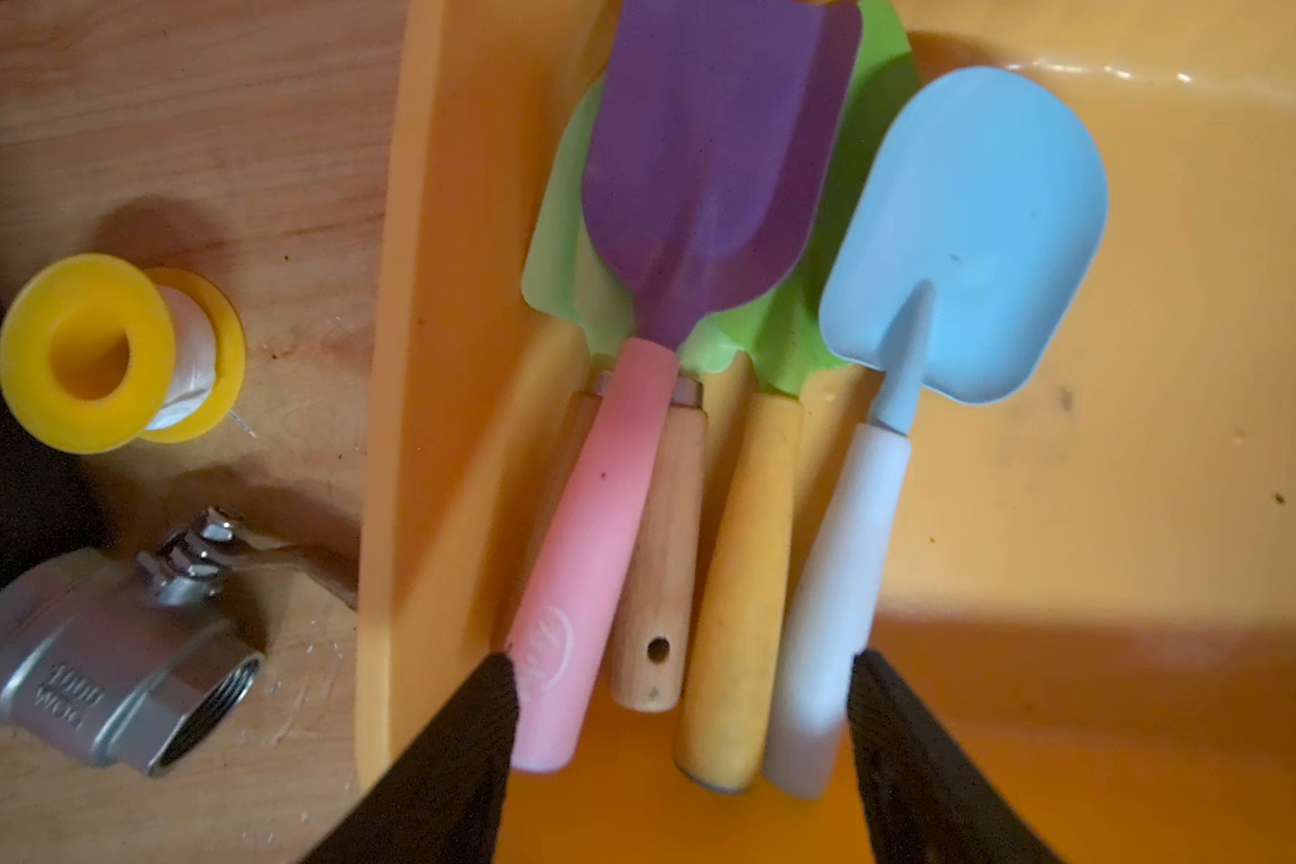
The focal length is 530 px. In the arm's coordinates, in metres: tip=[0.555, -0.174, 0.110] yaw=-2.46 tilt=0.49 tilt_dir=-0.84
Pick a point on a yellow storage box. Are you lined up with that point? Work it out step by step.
Yellow storage box: pixel (1137, 533)
Spot straight below the gripper: (681, 570)
Error right in the picture ≈ 0.149 m
Error up in the picture ≈ 0.004 m
Picture right, in the arm's axes = (cos(yaw), sin(yaw)) = (cos(-2.46), sin(-2.46)) = (-0.777, -0.630)
Picture up, in the arm's axes = (-sin(yaw), cos(yaw)) = (0.630, -0.777)
Move = error right · picture right + error up · picture up = 0.149 · (-0.777, -0.630) + 0.004 · (0.630, -0.777) = (-0.113, -0.097) m
Target = tip + move = (0.555, -0.174) + (-0.113, -0.097) = (0.442, -0.271) m
Distance to move = √((-0.113)² + (-0.097)²) = 0.149 m
Lined up (within 0.02 m)? 0.149 ≥ 0.02, so no
